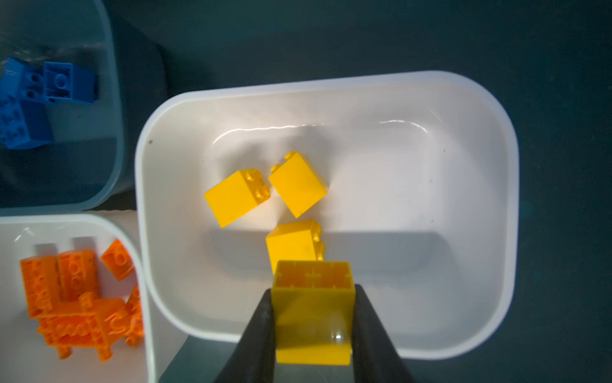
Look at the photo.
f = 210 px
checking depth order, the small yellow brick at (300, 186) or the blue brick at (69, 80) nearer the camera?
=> the small yellow brick
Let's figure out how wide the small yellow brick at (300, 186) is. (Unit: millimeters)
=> 33 mm
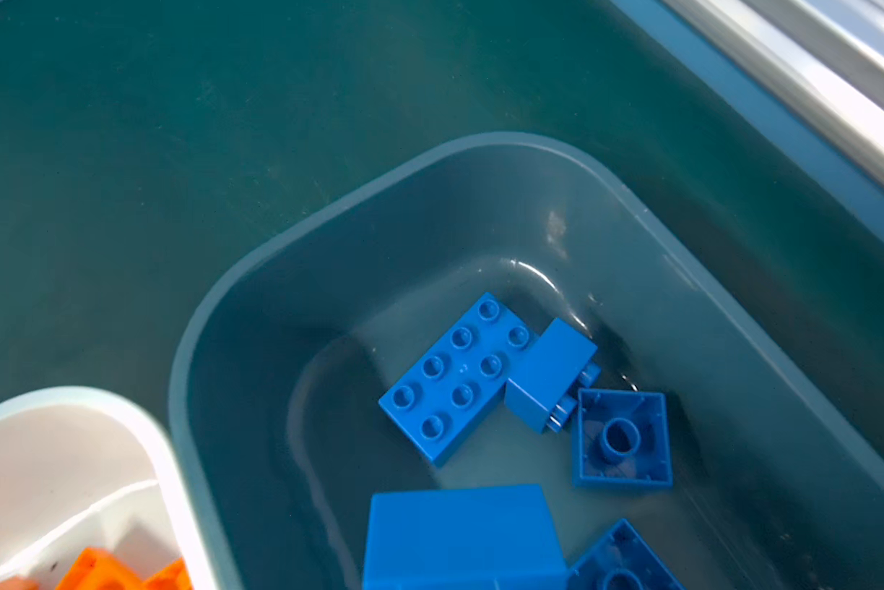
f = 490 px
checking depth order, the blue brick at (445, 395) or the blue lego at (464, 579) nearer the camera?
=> the blue lego
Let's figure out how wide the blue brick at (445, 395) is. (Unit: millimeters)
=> 34 mm
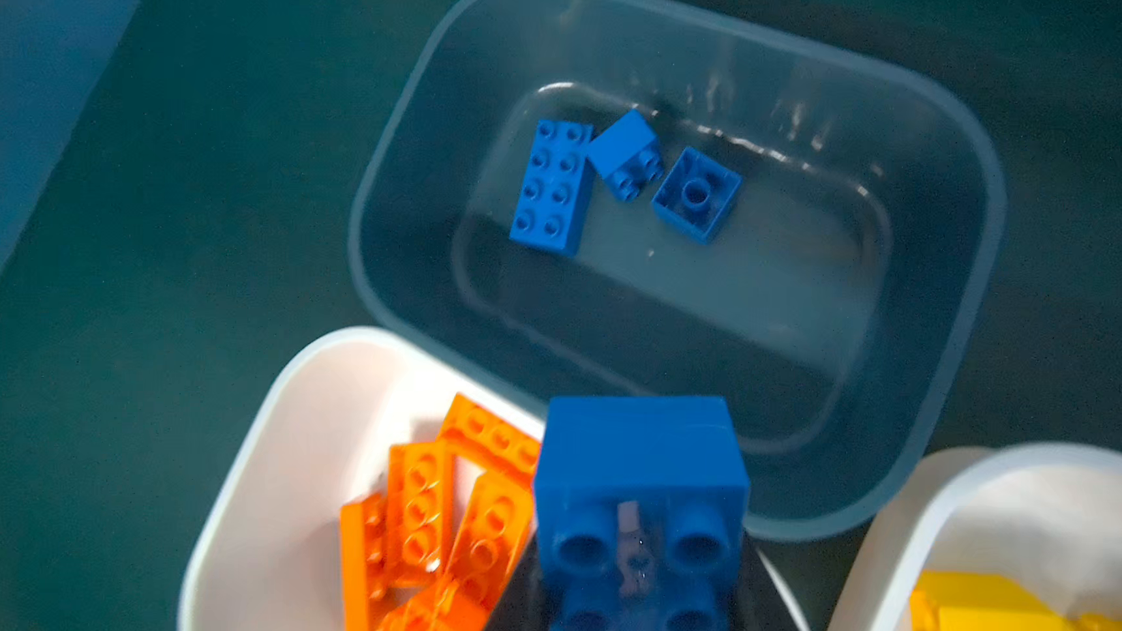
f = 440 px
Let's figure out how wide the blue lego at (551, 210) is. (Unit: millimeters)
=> 36 mm
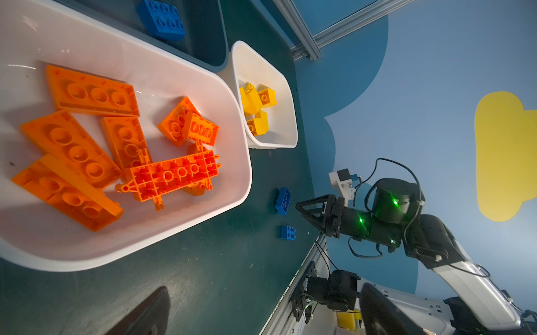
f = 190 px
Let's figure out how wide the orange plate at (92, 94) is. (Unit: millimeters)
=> 34 mm
